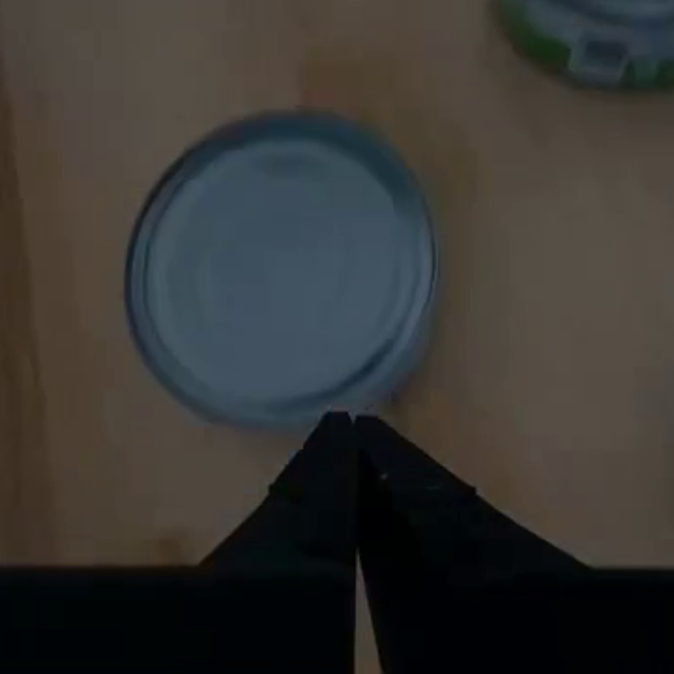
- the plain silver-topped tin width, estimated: 8.3 centimetres
